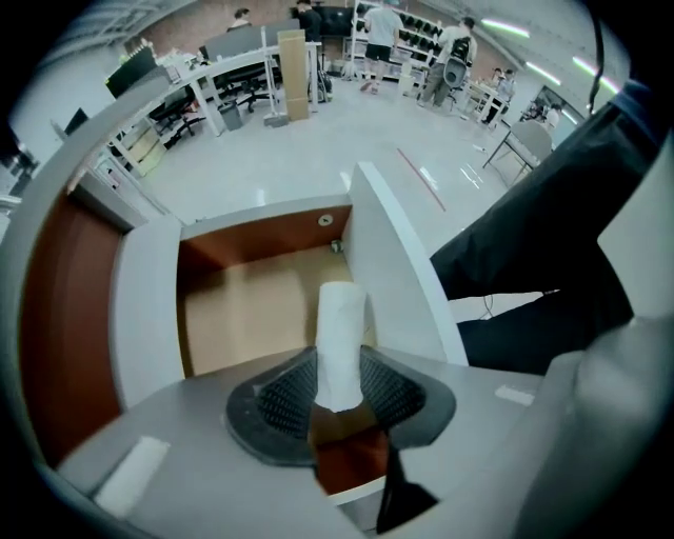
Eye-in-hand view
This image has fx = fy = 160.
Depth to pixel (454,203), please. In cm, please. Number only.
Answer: 93.7
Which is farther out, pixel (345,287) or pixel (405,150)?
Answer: pixel (405,150)
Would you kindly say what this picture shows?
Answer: A black two-fingered gripper holds a white cylindrical object near an open drawer, with a workspace and several people in the background.
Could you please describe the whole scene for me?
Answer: This is a wide-angle view of a bright indoor workspace with a pale floor, desks, chairs and shelves, and several people in the background. In the foreground, a black gripper holds a white cylinder by an open drawer with a light brown base. Someone's dark-clothed legs are visible on the right.
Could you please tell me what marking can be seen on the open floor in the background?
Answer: A thin red line
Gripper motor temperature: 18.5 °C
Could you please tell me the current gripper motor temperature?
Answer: The gripper motor temperature is 18.5 °C.
